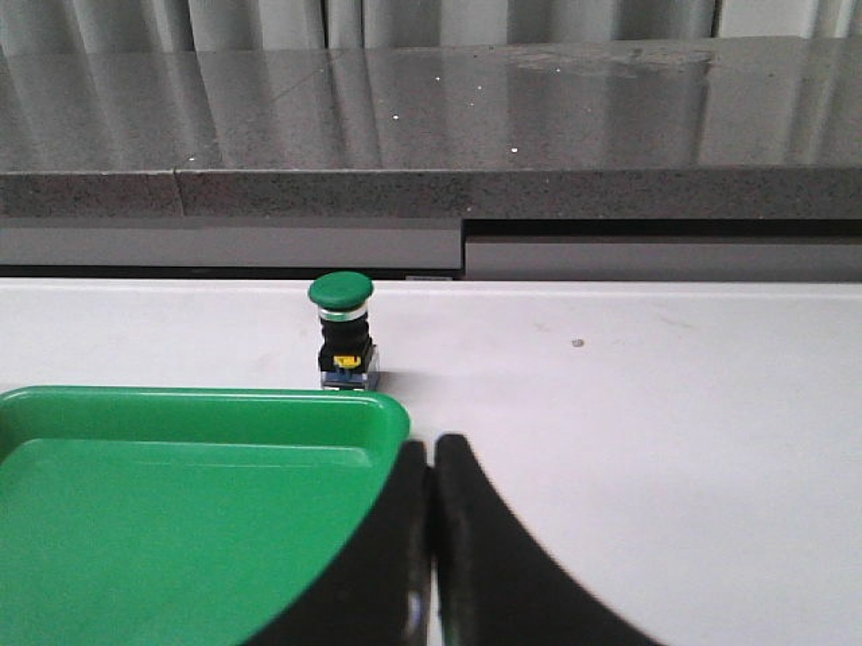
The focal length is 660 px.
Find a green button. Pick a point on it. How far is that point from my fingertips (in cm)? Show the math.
Where the fingertips would meet: at (443, 489), depth ≈ 11.7 cm
Green button: at (342, 290), depth ≈ 38.4 cm
Forward = object depth − fingertip depth = 38.4 − 11.7 = 26.7 cm
Right of the fingertips ≈ -5.2 cm
Down from the fingertips ≈ -4.2 cm
Distance = √(forward² + right² + down²) = √(26.7² + (-5.2)² + (-4.2)²) = 27.5 cm
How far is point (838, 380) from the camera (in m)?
0.419
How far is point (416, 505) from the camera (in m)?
0.088
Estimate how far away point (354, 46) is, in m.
1.016
